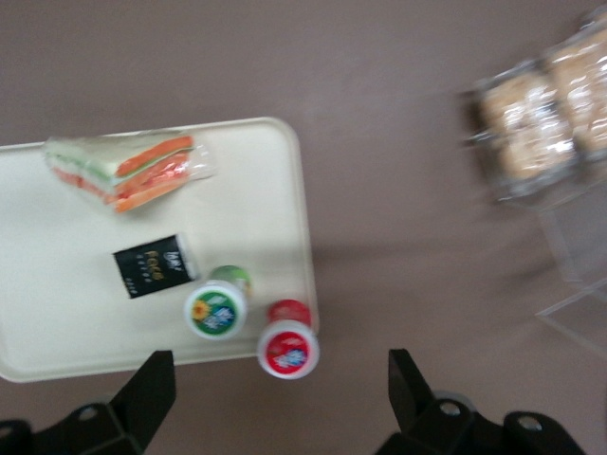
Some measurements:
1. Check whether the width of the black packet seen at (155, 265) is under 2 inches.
no
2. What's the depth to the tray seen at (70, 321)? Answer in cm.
Close to 42.3 centimetres.
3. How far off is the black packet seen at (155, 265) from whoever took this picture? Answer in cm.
Maybe 38.6 centimetres.
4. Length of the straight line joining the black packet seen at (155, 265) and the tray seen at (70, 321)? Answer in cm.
~13.9 centimetres
